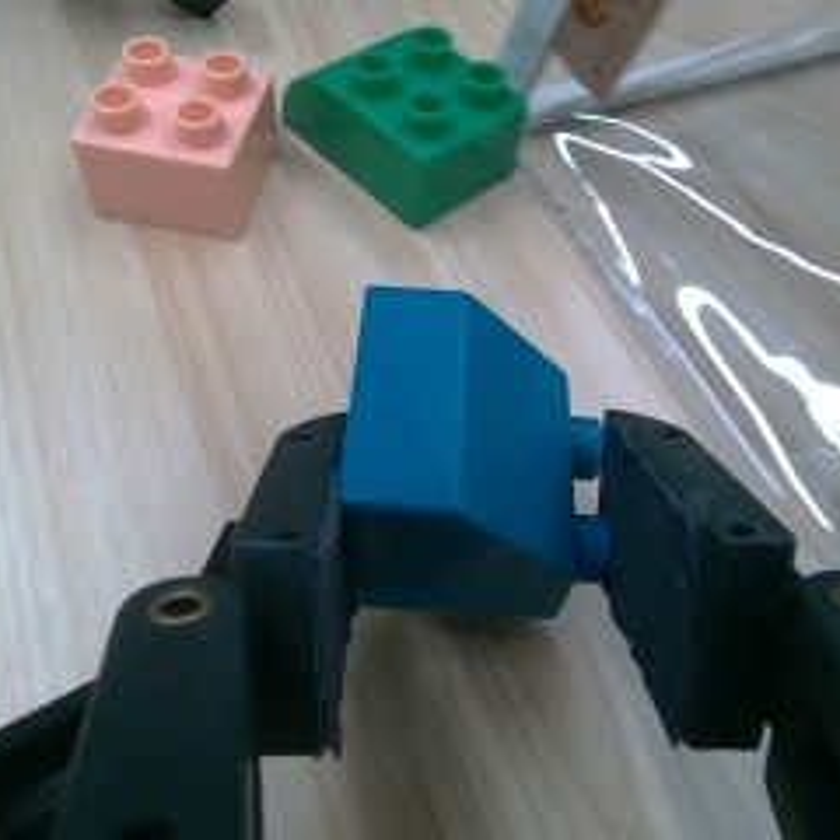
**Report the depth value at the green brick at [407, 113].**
about 15.0 cm

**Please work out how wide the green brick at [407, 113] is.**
about 3.9 cm

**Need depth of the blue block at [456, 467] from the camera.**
about 7.8 cm

